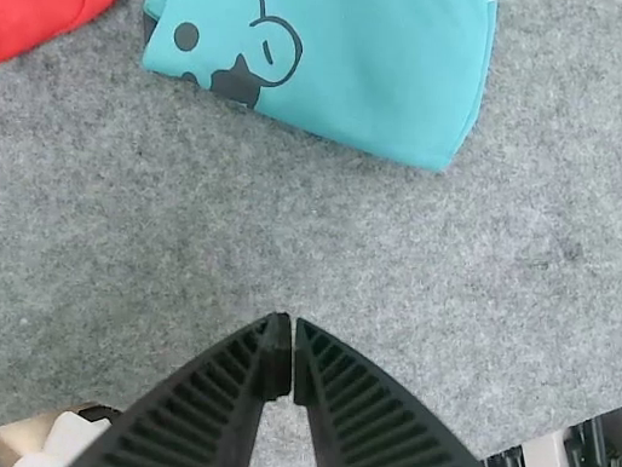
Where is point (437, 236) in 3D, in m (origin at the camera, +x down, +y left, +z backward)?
(0.002, -0.066, -0.286)

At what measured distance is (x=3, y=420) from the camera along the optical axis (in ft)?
0.767

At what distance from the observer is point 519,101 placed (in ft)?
0.961

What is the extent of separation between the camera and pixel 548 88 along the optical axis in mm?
297

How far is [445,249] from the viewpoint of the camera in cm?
28.7

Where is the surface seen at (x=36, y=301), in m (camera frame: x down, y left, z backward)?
(0.029, 0.117, -0.236)

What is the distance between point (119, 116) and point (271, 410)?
0.154m

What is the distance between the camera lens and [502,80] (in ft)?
0.949

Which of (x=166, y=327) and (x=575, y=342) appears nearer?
(x=166, y=327)

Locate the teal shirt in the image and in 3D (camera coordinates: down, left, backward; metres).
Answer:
[352,35], at (-0.086, -0.018, -0.239)

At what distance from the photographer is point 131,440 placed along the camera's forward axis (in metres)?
0.088

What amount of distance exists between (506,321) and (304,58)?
177 mm

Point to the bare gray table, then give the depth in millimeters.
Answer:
(111,229), 242 millimeters

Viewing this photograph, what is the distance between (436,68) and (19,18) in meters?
0.176

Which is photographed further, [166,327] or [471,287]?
[471,287]

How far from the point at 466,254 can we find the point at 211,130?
14.7cm

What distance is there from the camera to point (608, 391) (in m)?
0.319

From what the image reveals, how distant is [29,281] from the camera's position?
235 millimetres

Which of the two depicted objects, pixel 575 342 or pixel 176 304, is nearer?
pixel 176 304
